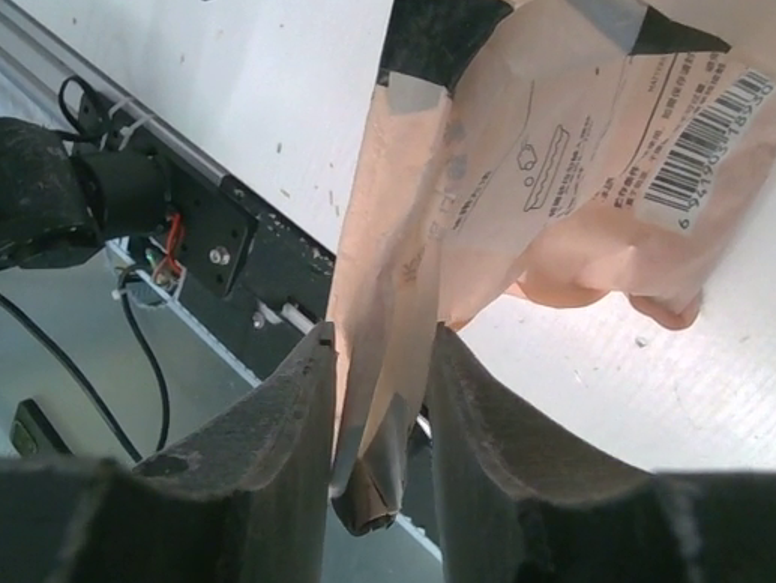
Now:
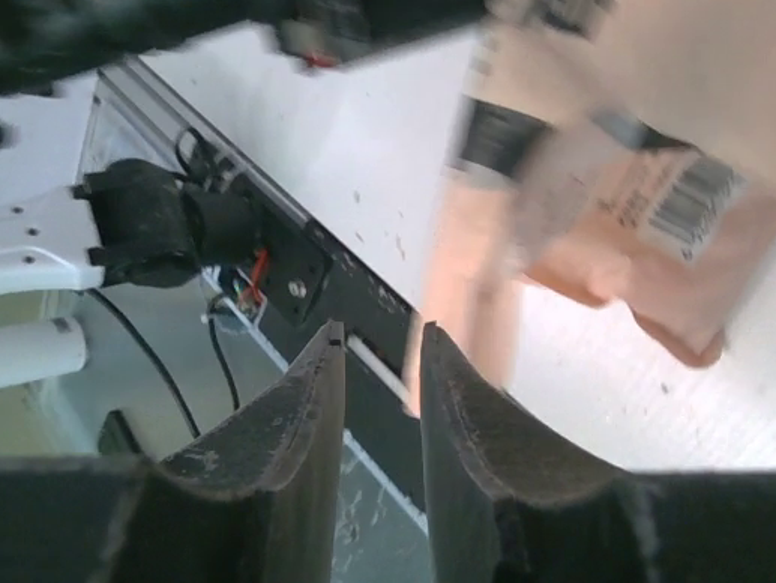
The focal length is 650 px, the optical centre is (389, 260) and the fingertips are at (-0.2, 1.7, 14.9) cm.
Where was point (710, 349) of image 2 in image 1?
[691, 305]
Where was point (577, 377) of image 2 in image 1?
[542, 335]
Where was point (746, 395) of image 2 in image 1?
[729, 345]
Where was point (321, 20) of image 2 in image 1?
out of view
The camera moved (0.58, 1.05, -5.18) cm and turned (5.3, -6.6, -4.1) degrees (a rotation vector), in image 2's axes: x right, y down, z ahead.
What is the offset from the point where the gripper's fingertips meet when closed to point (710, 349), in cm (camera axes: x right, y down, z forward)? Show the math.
Match in image 1: (691, 305)
Lens distortion: small
Without the rotation = (691, 305) rotated by (-5.3, 6.6, 4.1) degrees = (786, 397)
Parallax in x = 786 - 710 = 76 px
Pixels from centre = 786 - 389 = 397 px
Depth = (focal length * move right - pixels from centre * move ahead) / parallax = (650 * 0.58 - 397 * (-5.18)) / 76 = (377 - (-2056.46)) / 76 = 2433.46 / 76 = 32.0 cm
Right of the camera = (x - centre x) * depth / focal length = (710 - 389) * 32.0 / 650 = 15.8 cm
Down from the camera = (y - centre y) * depth / focal length = (349 - 260) * 32.0 / 650 = 4.4 cm
From the fingertips = (right, down, depth) - fingertips = (15.8, 4.4, 32.0) - (-0.2, 1.7, 14.9) = (16.0, 2.7, 17.1) cm
Between the fingers? no
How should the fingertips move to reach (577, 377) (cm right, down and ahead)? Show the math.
Match in image 1: (542, 335)
Lens distortion: small
Without the rotation = (542, 335) rotated by (-5.3, 6.6, 4.1) degrees = (618, 415)
Parallax in x = 618 - 577 = 41 px
Pixels from centre = 618 - 389 = 229 px
Depth = (focal length * move right - pixels from centre * move ahead) / parallax = (650 * 0.58 - 229 * (-5.18)) / 41 = (377 - (-1186.22)) / 41 = 1563.22 / 41 = 38.1 cm
Right of the camera = (x - centre x) * depth / focal length = (577 - 389) * 38.1 / 650 = 11.0 cm
Down from the camera = (y - centre y) * depth / focal length = (377 - 260) * 38.1 / 650 = 6.9 cm
From the fingertips = (right, down, depth) - fingertips = (11.0, 6.9, 38.1) - (-0.2, 1.7, 14.9) = (11.2, 5.2, 23.2) cm
Between the fingers? no
